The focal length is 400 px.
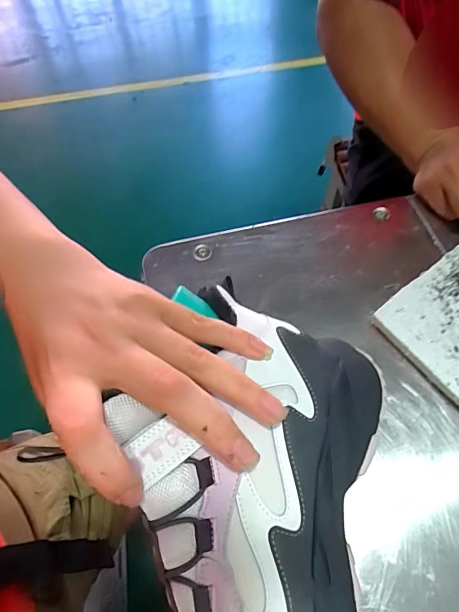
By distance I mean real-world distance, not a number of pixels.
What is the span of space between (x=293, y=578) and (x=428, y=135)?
0.46 m

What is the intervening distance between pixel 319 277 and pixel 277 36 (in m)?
2.29

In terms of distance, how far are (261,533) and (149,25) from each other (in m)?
2.38

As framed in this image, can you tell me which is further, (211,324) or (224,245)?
(224,245)

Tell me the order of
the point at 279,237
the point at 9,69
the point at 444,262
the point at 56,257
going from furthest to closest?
1. the point at 9,69
2. the point at 279,237
3. the point at 444,262
4. the point at 56,257

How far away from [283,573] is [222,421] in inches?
2.90

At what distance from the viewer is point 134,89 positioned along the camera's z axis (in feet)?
5.84

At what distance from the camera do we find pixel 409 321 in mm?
342

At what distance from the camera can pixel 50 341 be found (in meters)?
0.21

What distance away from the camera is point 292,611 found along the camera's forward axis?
0.17m

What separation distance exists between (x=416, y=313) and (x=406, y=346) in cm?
3.5

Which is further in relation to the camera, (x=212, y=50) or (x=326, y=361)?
(x=212, y=50)

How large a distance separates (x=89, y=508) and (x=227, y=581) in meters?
0.37

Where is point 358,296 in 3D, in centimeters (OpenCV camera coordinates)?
(12.4, -0.9, 37.9)

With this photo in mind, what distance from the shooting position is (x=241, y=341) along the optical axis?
22.4 cm

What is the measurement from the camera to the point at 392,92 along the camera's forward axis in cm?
48.0

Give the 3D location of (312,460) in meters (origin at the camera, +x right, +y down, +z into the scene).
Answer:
(0.045, 0.085, 0.213)

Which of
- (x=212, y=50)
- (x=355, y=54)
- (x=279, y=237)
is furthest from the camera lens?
(x=212, y=50)

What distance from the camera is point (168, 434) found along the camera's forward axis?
0.637 feet

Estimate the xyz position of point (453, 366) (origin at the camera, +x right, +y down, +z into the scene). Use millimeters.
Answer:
(185, 50, 318)

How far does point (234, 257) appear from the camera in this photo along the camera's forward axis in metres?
0.41

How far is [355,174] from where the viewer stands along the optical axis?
0.66 meters

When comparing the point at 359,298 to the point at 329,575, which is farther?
the point at 359,298
